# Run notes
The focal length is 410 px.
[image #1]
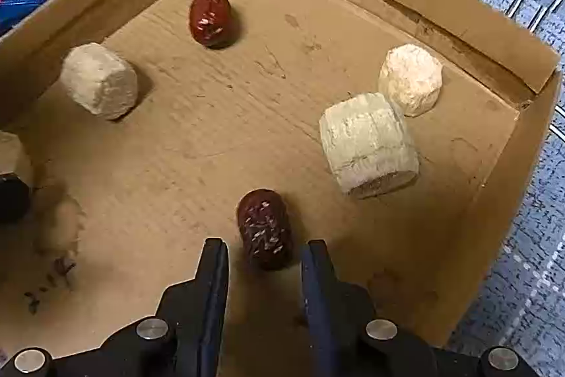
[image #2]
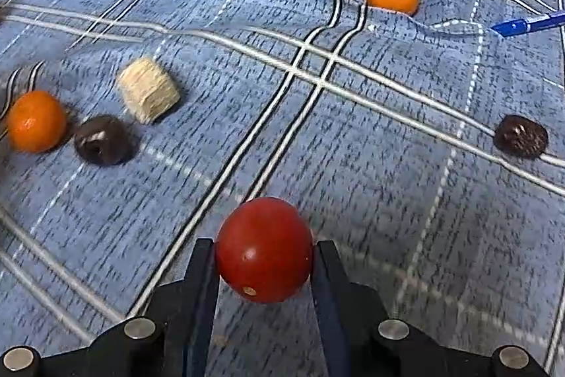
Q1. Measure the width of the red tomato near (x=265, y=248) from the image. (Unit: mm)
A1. I'd estimate 28 mm.

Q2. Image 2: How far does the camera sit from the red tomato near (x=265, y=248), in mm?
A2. 107 mm from the camera.

